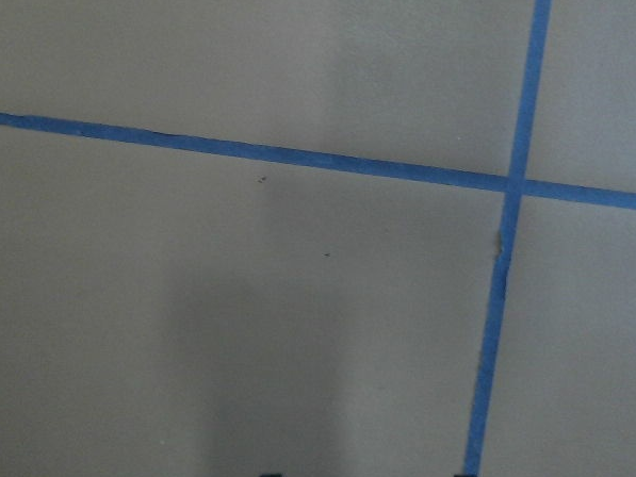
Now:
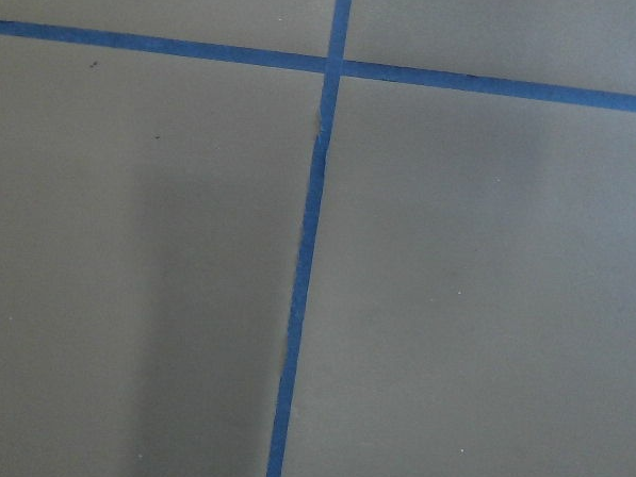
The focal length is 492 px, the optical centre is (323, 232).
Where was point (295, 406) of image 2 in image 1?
out of view
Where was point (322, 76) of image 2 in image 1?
[502, 195]
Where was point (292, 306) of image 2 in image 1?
[470, 435]
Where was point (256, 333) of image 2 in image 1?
[430, 464]
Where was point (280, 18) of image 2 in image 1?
[458, 136]
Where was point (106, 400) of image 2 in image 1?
out of view
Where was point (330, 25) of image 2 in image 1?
[511, 143]
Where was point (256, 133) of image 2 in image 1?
[432, 253]
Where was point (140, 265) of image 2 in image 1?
[305, 388]
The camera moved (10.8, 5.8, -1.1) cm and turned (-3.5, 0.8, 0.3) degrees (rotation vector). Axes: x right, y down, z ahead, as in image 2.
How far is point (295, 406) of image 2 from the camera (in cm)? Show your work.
Same point in image 1: out of view, so can't triangulate
Depth by eye ≈ 33.0 cm
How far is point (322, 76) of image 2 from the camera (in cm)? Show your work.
Same point in image 1: (502, 195)
Lens distortion: small
Without the rotation = (502, 195) rotated by (3.5, -0.8, -0.3) degrees = (495, 164)
Parallax in x = 495 − 322 = 173 px
Pixels from centre = 495 − 323 = 172 px
Depth = (focal length × move right − pixels from centre × move ahead) / parallax = (492 × 10.8 − 172 × (-1.1)) / 173 = (5313.6 − (-189.2)) / 173 = 5502.8 / 173 = 31.8 cm
